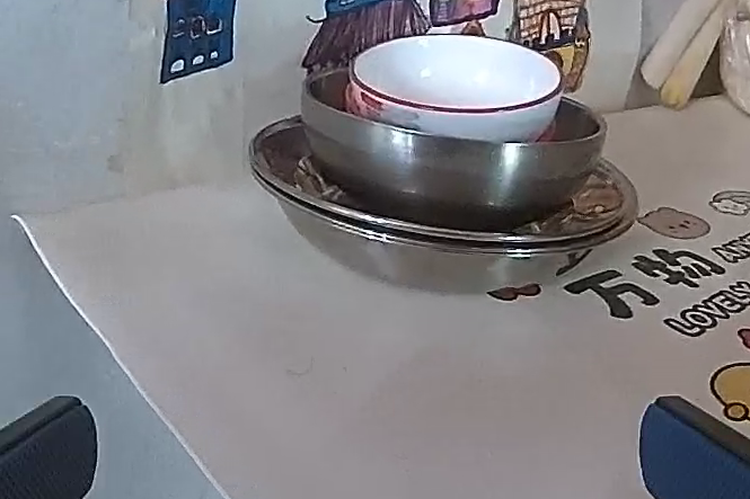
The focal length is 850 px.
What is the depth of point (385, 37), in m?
0.442
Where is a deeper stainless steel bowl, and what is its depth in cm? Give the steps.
Pixel: (412, 175)
Edges: (308, 140), (588, 172)
Size in pixels = sqrt((588 - 308)**2 + (172 - 140)**2) = 282 px
Real size ~ 11.0 cm
Distance = focal length * real size / size in pixels = 850 * 11.0 / 282 = 33.2 cm
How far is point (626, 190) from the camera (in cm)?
35.5
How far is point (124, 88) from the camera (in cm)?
35.9
